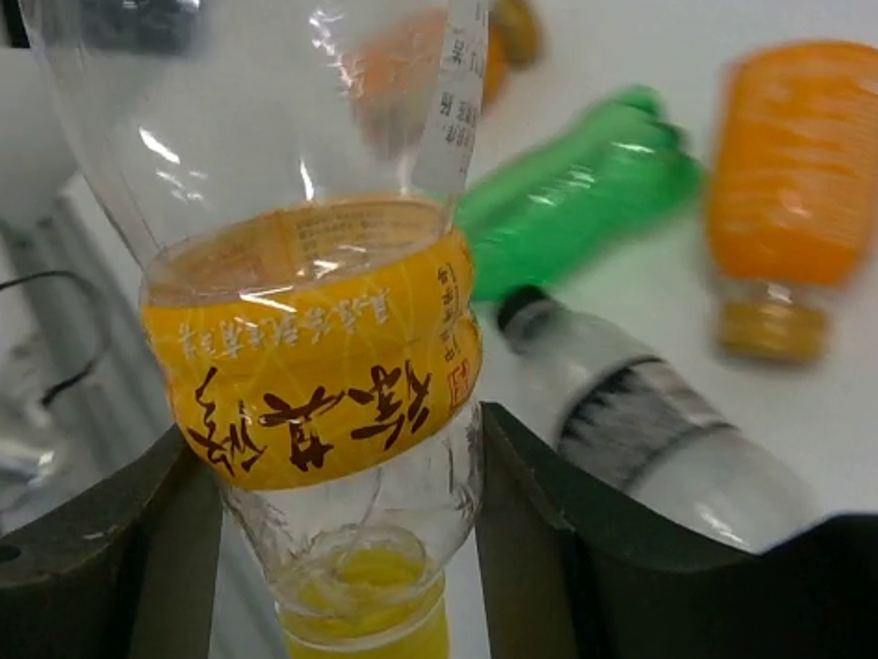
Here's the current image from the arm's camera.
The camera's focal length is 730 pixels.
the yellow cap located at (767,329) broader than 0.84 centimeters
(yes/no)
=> yes
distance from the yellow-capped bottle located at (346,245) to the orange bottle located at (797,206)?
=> ~23.0 centimeters
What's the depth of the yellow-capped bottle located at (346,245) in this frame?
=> ~10.8 centimeters
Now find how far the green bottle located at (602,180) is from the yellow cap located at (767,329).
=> ~9.9 centimeters
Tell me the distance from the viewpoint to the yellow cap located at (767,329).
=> ~27.6 centimeters
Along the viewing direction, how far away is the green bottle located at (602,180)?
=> ~33.5 centimeters
